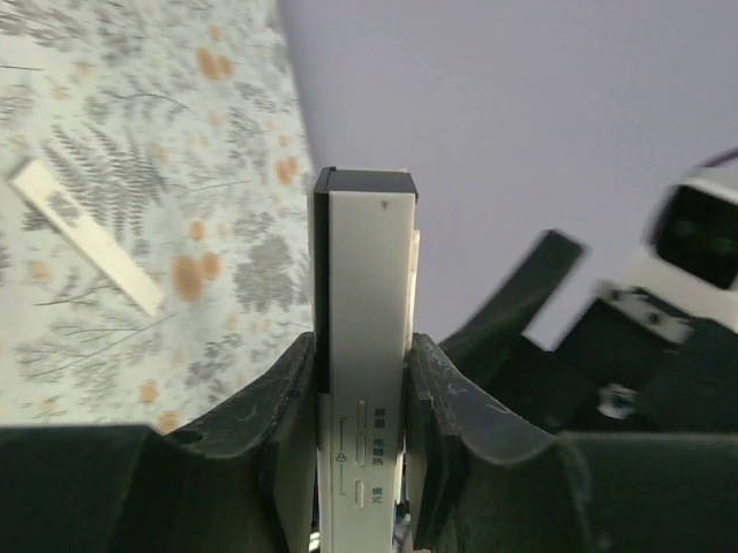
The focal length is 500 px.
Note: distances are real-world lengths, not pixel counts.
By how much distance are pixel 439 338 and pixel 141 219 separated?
0.539 m

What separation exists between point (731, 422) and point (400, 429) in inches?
5.59

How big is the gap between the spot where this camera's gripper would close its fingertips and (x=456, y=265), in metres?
0.679

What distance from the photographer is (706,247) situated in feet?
0.704

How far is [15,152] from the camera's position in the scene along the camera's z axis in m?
0.341

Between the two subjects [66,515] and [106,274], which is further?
[106,274]

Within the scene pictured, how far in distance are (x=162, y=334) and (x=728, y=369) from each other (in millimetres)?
413

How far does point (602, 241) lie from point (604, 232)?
1.4cm

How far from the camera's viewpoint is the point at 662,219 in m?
0.228

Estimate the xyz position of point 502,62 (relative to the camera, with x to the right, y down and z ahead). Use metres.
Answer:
(0.199, -0.319, 0.737)

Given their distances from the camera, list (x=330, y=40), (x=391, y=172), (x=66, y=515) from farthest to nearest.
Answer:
(x=330, y=40) → (x=391, y=172) → (x=66, y=515)

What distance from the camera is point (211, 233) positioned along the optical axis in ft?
1.766

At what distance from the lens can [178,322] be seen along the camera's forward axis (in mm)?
467

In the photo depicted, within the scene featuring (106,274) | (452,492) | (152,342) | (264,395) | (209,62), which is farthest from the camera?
(209,62)

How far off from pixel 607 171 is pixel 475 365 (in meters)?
0.615

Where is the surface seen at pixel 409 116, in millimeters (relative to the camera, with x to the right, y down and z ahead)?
(65, -254, 791)

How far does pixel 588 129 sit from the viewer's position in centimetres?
71.9

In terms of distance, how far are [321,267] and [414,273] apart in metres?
0.022

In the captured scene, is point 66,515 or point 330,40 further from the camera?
point 330,40

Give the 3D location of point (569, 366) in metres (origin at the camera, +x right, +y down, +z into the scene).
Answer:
(0.094, 0.042, 0.230)

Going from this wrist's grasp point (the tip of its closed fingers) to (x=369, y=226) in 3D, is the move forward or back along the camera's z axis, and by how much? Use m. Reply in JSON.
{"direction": "back", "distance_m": 0.043}

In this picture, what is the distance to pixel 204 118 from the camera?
0.557 meters

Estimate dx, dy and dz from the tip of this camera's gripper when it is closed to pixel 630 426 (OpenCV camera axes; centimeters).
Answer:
(11.4, 4.5, 6.4)

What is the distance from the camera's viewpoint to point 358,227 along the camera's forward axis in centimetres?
10.6

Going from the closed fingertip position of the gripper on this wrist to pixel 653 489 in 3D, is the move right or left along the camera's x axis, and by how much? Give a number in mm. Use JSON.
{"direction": "right", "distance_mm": 18}

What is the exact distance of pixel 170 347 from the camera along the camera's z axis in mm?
451
